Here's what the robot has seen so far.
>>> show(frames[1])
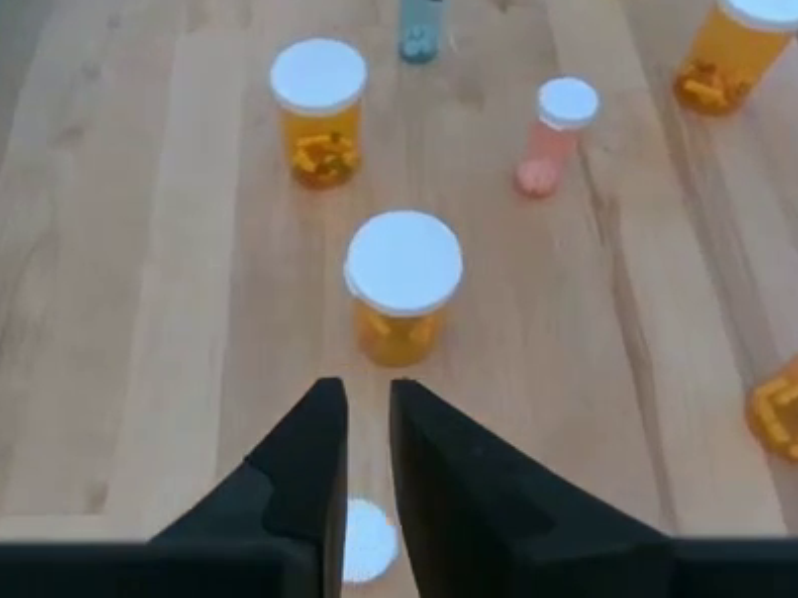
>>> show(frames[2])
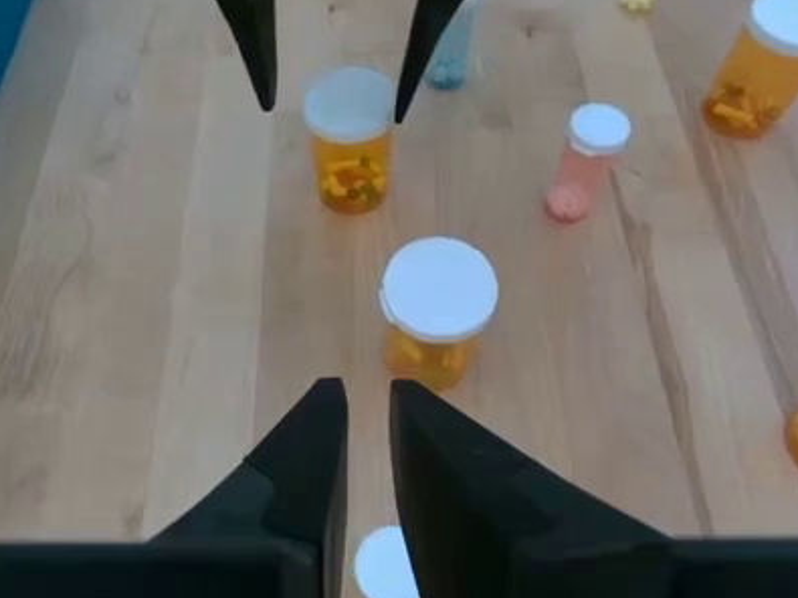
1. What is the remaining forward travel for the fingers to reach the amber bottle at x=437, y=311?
about 137 mm
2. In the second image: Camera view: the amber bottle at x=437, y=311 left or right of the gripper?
right
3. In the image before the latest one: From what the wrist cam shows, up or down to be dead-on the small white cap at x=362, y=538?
down
